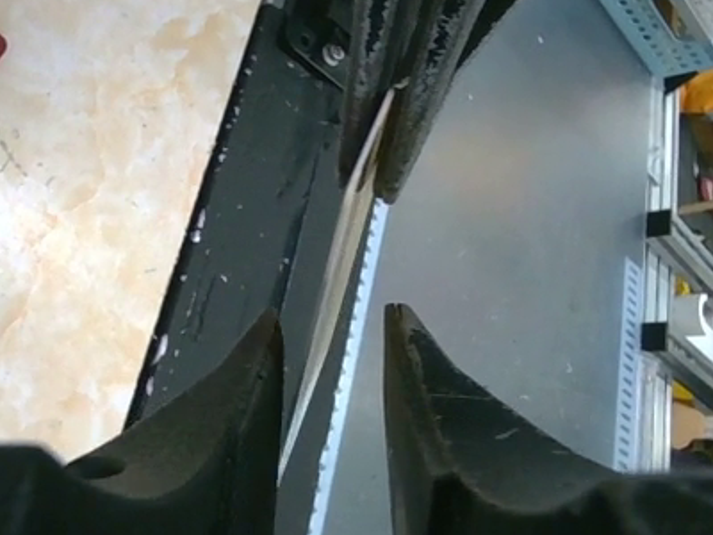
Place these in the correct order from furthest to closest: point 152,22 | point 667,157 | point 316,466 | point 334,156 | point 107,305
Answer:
1. point 667,157
2. point 334,156
3. point 316,466
4. point 152,22
5. point 107,305

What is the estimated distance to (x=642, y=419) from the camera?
2.470ft

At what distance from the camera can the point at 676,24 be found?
2.551 ft

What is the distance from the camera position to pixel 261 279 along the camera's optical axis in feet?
1.339

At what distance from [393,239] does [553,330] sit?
214 millimetres

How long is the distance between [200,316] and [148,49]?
135mm

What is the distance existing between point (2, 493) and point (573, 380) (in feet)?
2.167

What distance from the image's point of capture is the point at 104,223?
1.135 feet

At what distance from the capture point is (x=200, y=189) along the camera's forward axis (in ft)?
1.286

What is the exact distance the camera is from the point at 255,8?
431 mm

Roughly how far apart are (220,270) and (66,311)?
0.085m

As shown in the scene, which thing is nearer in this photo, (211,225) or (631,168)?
(211,225)

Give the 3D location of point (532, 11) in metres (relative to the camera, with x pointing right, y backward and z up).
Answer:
(0.156, -0.676, 0.227)

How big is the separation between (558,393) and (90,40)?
45.7 centimetres

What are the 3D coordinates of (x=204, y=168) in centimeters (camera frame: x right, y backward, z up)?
(-7.9, -39.2, 5.1)

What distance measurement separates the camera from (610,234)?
74.4 cm

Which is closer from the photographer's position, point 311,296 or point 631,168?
point 311,296

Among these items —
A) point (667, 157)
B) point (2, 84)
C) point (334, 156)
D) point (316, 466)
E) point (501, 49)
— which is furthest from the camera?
point (667, 157)

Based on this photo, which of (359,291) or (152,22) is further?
(359,291)

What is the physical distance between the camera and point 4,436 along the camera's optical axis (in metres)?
0.303

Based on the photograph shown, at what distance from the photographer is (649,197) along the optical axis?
2.735 ft

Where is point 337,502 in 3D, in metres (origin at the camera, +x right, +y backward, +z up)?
(-0.011, -0.431, -0.128)
